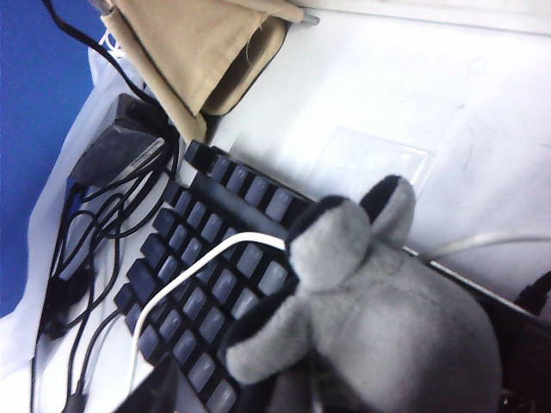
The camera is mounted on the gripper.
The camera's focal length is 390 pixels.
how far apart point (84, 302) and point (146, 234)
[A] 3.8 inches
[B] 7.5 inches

[A] 3.8 inches

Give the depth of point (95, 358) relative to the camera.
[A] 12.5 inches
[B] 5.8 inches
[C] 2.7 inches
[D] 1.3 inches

[A] 12.5 inches

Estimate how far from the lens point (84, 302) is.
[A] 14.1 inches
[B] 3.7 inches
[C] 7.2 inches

[A] 14.1 inches

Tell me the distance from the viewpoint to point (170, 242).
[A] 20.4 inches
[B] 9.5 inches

[B] 9.5 inches

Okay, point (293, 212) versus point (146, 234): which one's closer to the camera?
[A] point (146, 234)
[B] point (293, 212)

[B] point (293, 212)

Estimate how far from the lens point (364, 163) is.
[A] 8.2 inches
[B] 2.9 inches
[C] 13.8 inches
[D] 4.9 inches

[A] 8.2 inches

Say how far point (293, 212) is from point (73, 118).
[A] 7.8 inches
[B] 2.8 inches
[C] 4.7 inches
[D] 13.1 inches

[D] 13.1 inches

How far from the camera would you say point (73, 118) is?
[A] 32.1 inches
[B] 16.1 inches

[B] 16.1 inches

